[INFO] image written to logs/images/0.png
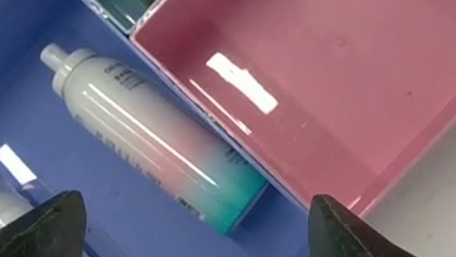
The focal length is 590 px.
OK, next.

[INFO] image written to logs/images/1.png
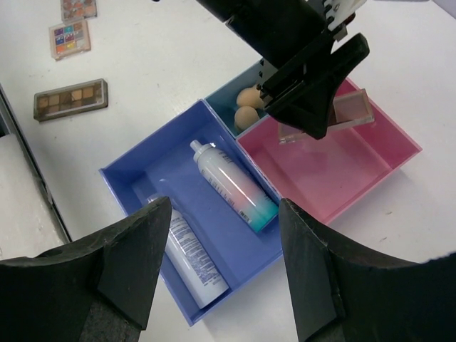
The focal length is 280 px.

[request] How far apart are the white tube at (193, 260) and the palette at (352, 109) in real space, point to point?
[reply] About 10.2 in.
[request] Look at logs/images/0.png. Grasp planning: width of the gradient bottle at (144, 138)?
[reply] About 1.6 in.
